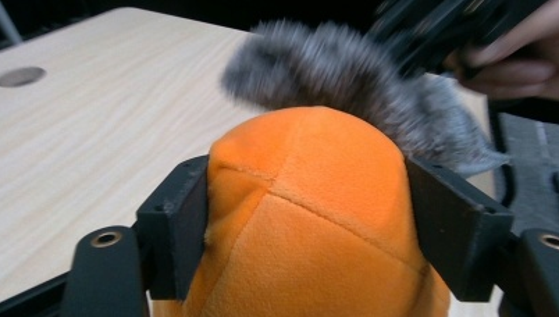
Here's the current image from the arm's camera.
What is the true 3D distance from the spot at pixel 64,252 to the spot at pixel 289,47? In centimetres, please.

Around 20.0 centimetres.

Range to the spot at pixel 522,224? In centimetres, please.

Roughly 104.1 centimetres.

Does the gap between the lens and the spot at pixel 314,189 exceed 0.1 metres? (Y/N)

N.

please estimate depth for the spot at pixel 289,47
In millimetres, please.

The spot at pixel 289,47 sits about 131 millimetres away.

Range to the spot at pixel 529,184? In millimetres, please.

The depth is 1179 millimetres.

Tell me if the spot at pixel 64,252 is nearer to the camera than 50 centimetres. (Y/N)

Y.

